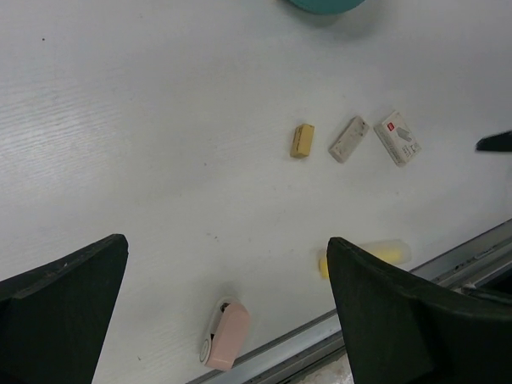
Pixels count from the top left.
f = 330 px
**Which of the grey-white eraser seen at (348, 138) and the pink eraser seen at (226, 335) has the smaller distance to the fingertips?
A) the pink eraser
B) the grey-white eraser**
A) the pink eraser

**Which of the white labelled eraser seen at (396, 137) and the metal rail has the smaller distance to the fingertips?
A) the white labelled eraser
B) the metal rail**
B) the metal rail

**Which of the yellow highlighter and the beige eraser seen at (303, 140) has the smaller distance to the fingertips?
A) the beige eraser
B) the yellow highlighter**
A) the beige eraser

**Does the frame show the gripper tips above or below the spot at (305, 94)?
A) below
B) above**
A) below

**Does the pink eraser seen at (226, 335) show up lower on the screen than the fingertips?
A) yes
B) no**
A) yes

